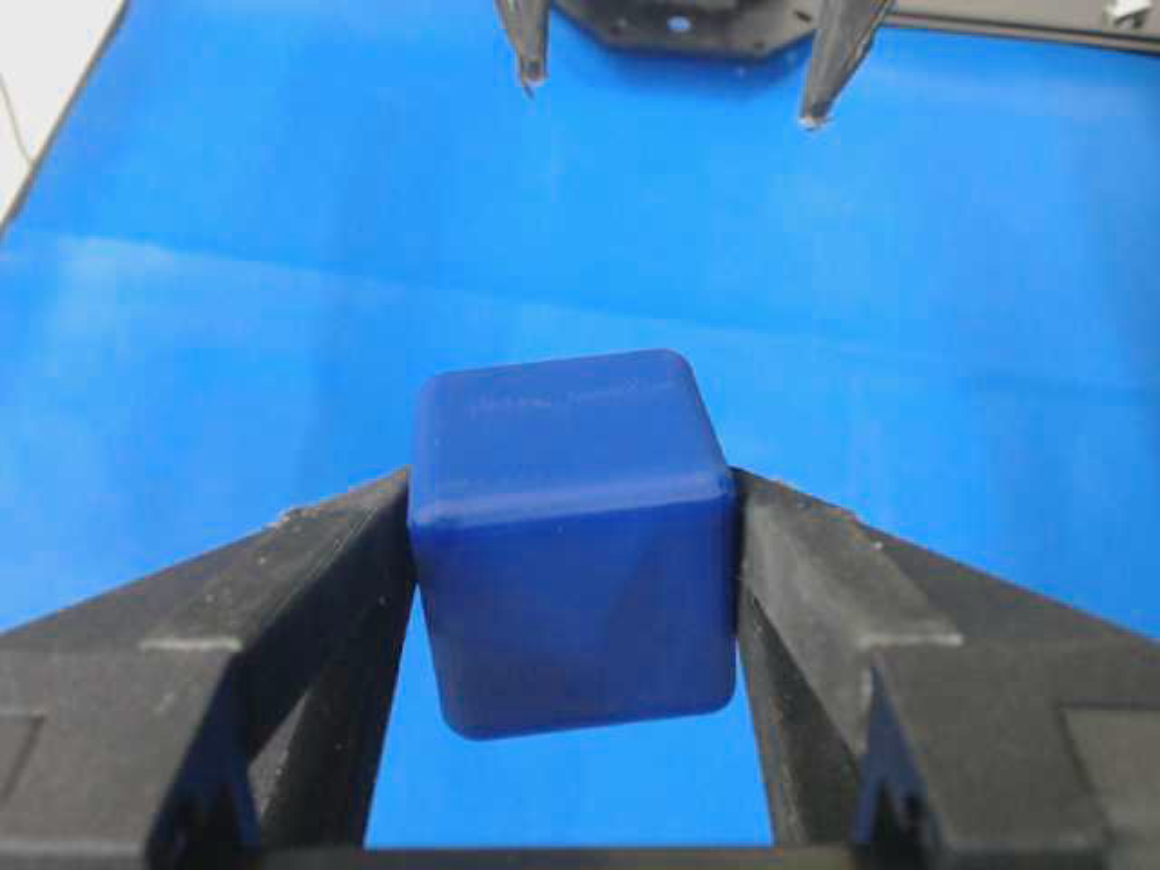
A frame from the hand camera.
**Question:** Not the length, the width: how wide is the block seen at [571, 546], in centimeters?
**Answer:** 3.7cm

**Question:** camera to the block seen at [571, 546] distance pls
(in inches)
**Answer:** 5.2in

